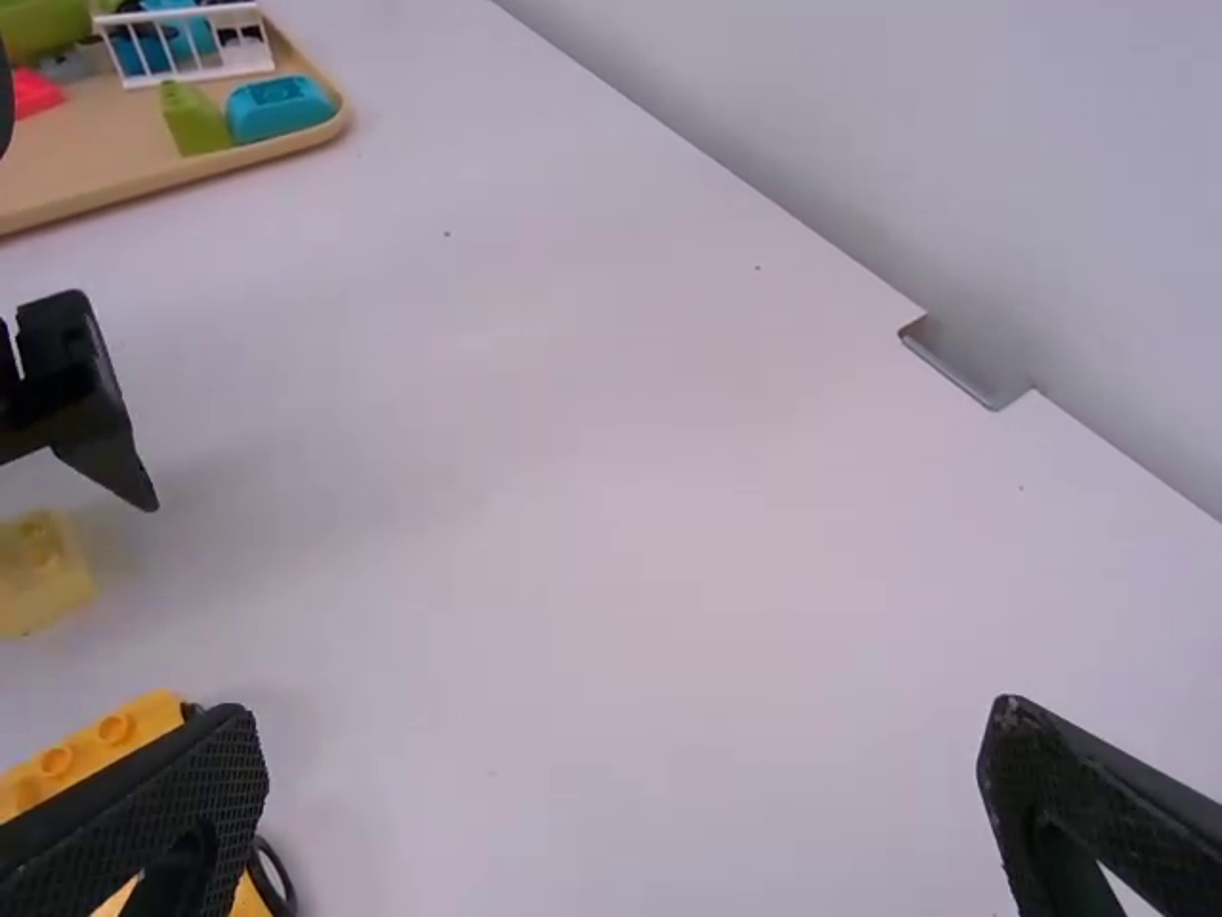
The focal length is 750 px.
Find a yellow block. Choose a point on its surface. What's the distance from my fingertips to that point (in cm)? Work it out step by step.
Where the fingertips would meet: at (618, 742), depth: about 9.5 cm
Yellow block: at (39, 575), depth: about 26.1 cm
Forward = object depth - fingertip depth = 26.1 - 9.5 = 16.6 cm
Right of the fingertips: about -20.3 cm
Down from the fingertips: about 0.3 cm
Straight-line distance = sqrt(forward^2 + right^2 + down^2) = sqrt(16.6^2 + (-20.3)^2 + 0.3^2) = 26.2 cm
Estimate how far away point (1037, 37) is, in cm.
32.4
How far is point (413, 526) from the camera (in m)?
0.303
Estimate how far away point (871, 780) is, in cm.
25.0
